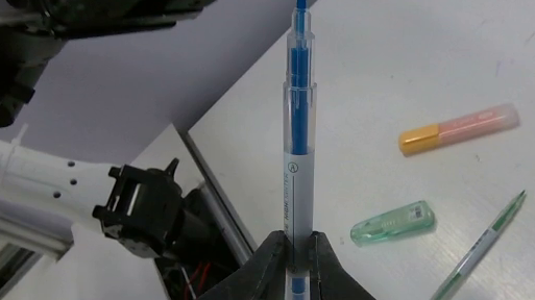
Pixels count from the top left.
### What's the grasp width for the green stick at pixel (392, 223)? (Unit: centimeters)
Probably around 2.7 cm.

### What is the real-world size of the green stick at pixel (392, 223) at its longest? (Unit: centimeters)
8.7 cm or so.

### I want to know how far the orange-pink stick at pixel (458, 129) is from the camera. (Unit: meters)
I'd estimate 0.410 m.

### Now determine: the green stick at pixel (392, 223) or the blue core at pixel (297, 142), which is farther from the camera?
The green stick is the farther one.

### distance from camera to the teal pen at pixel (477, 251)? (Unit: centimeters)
35.3 cm from the camera.

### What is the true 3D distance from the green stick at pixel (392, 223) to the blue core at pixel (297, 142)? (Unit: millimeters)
Around 290 mm.

